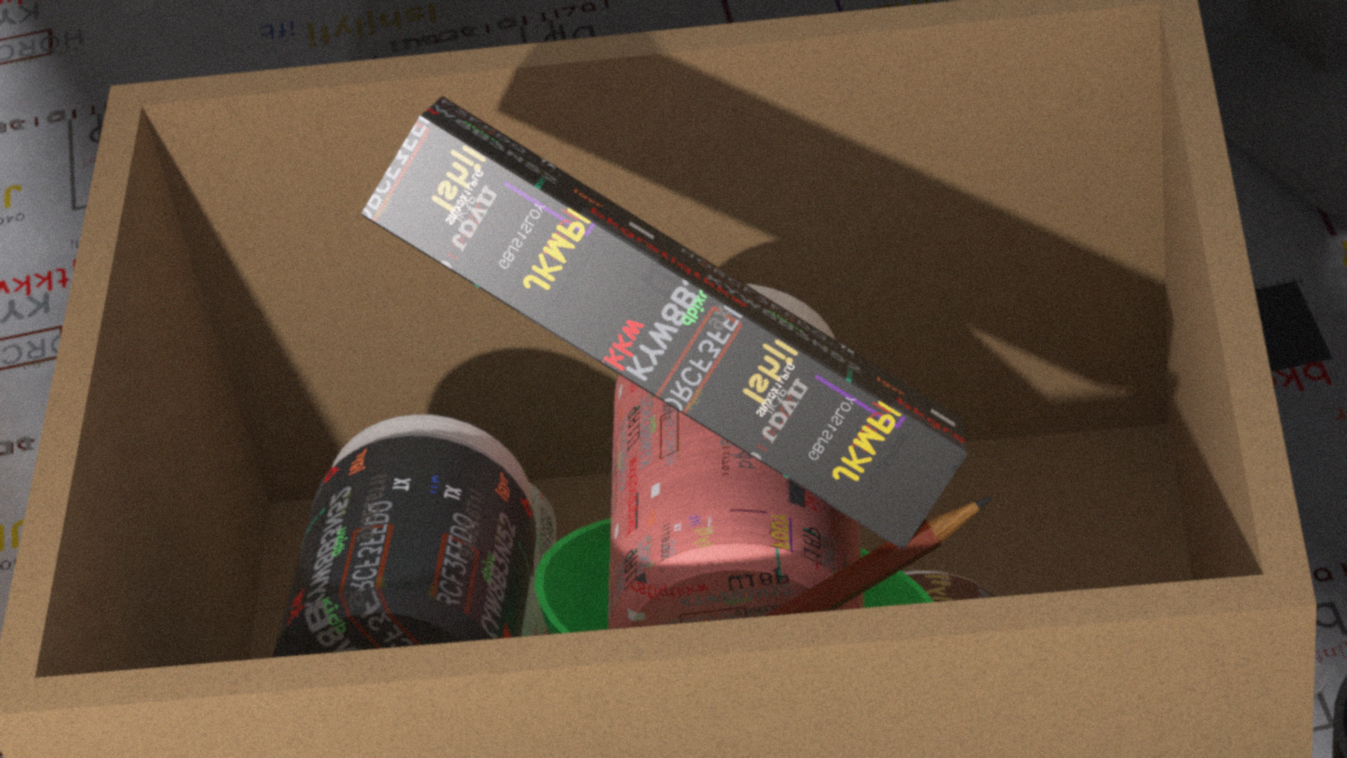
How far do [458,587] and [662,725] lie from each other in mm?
124

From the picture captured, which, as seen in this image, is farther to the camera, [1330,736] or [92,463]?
[1330,736]

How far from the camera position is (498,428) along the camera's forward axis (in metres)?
1.26

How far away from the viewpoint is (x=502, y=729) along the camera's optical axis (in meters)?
0.95

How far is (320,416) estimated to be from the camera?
1260 millimetres

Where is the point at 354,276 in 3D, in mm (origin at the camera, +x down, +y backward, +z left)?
(-40, -1205, 124)

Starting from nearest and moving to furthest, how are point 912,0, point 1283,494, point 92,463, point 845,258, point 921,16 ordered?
point 1283,494
point 92,463
point 921,16
point 845,258
point 912,0

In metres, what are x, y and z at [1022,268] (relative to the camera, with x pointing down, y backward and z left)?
(-0.043, -1.203, -0.135)

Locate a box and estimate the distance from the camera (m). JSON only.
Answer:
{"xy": [669, 321], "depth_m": 0.994}

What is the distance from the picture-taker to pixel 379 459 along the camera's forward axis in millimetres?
1096

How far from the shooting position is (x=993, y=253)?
1.20 meters

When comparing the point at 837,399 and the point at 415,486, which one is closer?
the point at 837,399

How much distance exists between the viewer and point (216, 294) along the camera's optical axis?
121.2cm

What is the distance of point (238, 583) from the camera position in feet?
4.03

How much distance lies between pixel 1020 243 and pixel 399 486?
0.889 feet

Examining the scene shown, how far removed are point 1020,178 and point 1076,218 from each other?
0.03 meters

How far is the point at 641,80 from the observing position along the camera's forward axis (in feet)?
3.73

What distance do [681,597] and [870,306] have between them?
232 mm
